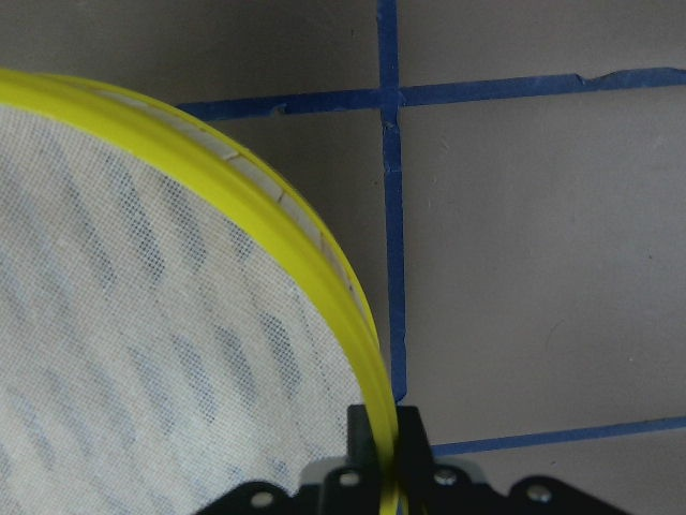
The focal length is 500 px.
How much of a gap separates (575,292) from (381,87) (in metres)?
0.17

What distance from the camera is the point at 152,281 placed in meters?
0.15

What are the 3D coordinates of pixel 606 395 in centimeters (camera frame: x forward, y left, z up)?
(33.9, -17.8, -9.4)

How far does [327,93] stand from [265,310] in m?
0.15

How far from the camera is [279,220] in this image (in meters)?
0.12

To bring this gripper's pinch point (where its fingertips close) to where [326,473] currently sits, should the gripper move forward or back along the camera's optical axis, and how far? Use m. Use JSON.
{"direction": "back", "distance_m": 0.040}

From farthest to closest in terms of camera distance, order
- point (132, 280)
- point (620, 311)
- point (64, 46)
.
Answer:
point (620, 311) → point (64, 46) → point (132, 280)

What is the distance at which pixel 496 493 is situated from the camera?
0.365ft

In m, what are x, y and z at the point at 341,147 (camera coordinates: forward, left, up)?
(0.270, 0.002, 0.060)

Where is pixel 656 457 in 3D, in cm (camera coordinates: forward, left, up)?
(36.2, -22.8, -14.6)

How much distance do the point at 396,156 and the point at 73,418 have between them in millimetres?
194

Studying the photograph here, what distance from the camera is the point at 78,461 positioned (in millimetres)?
179

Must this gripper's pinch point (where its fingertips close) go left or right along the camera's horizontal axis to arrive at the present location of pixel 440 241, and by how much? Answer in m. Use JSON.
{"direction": "right", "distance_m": 0.044}

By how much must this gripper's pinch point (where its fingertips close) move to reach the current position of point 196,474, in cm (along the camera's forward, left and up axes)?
(1.5, 6.4, -1.9)

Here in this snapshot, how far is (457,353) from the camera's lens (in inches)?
12.60

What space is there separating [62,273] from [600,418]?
13.57 inches

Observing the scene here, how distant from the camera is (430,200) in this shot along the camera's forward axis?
0.28 metres

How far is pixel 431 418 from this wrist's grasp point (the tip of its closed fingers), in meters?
0.19

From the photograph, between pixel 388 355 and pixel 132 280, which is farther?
pixel 388 355

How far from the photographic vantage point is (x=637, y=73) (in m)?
0.27

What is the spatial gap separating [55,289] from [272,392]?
7.6 cm

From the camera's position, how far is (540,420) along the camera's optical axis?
0.34 meters

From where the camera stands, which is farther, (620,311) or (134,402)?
(620,311)

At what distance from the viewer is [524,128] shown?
0.27 metres

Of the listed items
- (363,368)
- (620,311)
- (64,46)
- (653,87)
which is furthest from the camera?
(620,311)

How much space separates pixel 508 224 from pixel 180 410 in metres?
0.21

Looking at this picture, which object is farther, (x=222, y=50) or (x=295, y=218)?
(x=222, y=50)
